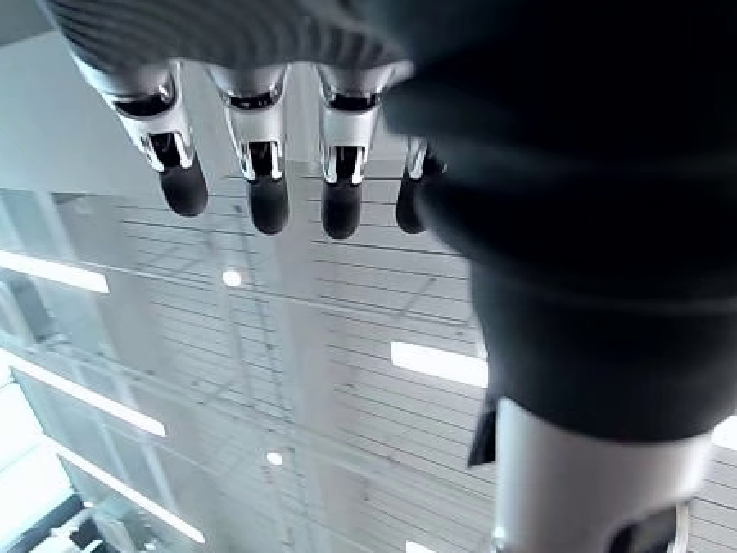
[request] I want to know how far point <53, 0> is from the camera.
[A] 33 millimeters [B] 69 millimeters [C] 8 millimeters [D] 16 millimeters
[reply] B
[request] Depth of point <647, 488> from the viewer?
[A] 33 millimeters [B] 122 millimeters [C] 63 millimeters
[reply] C
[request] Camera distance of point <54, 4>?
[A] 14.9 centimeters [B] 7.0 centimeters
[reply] B
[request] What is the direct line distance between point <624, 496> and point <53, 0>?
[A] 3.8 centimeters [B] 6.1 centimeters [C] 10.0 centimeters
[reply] C
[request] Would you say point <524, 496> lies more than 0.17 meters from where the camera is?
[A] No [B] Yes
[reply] A
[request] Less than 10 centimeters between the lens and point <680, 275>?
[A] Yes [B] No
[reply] A
